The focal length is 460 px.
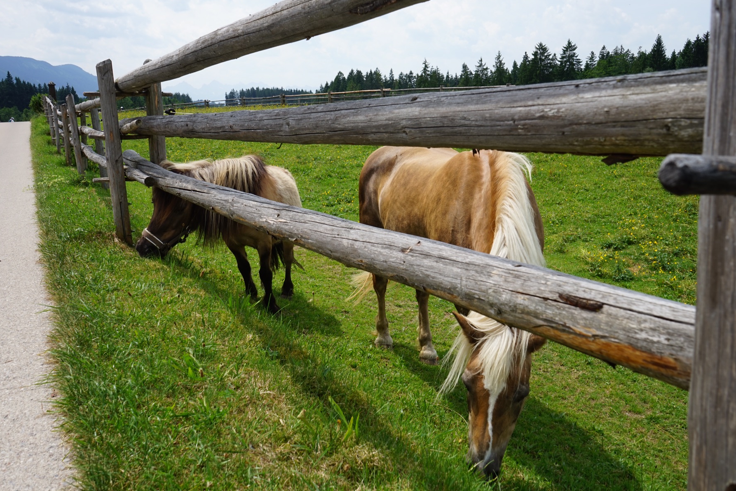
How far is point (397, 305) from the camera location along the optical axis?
5.97 m

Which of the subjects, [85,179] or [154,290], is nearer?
[154,290]

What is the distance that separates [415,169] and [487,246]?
2111 millimetres

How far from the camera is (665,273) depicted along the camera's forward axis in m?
6.68

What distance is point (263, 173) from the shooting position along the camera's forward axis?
5.07 m

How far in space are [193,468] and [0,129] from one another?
114ft

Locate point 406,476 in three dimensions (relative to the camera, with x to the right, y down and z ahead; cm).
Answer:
(18, 108, 213)

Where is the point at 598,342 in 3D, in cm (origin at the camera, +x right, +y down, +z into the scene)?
(67, 28, 131)

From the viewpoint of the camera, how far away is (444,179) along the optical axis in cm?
406

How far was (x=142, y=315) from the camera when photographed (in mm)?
3303

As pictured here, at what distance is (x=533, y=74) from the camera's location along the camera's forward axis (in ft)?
158

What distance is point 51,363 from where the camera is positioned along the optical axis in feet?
9.11

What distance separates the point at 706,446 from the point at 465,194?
8.95ft

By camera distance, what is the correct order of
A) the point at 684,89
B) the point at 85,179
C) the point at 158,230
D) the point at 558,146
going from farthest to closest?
the point at 85,179 → the point at 158,230 → the point at 558,146 → the point at 684,89

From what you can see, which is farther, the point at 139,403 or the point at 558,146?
the point at 139,403

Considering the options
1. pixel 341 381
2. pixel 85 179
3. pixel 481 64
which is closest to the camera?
pixel 341 381

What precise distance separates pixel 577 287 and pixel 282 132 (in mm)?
2127

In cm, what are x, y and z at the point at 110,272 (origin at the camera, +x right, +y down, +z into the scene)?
(-236, 25, 420)

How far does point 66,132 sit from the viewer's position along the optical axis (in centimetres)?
1297

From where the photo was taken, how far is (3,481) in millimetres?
1899

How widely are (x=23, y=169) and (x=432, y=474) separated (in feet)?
46.5

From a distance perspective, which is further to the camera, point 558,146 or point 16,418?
point 16,418

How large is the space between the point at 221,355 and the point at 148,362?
42cm
